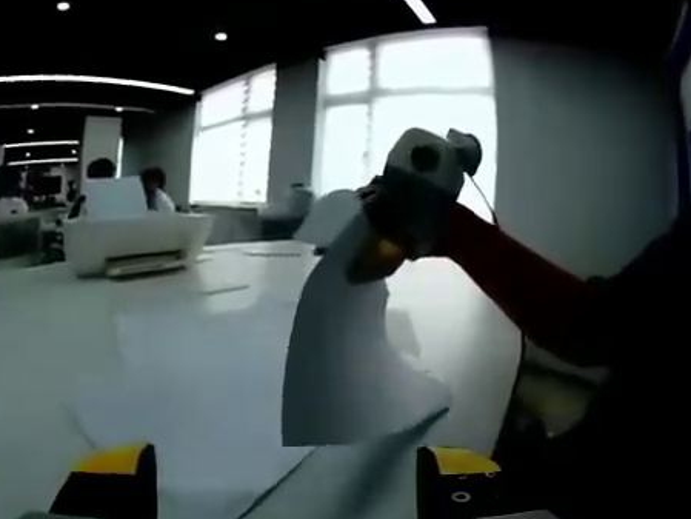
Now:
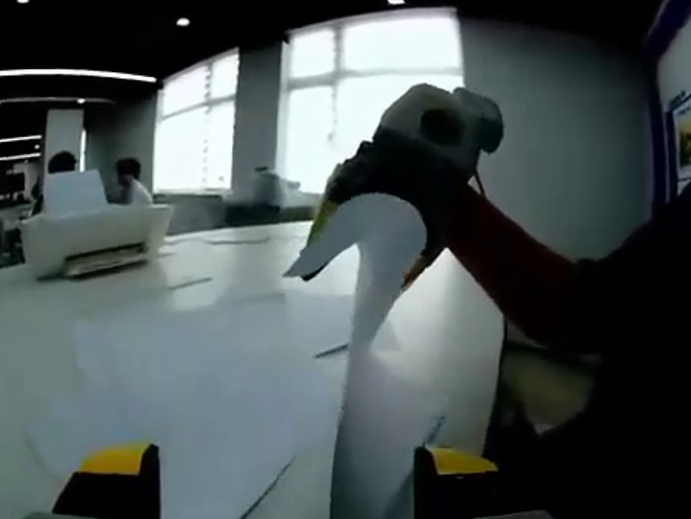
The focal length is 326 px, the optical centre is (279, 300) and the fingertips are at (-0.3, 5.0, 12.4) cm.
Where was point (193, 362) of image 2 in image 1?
[230, 358]
